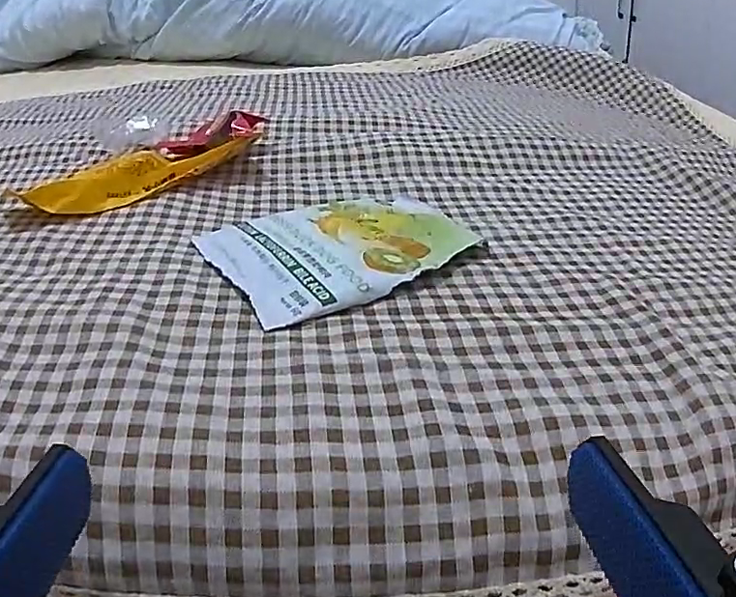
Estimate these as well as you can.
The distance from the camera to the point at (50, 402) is 9 in.
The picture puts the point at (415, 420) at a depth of 9 in.
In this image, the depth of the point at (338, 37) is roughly 37 in.
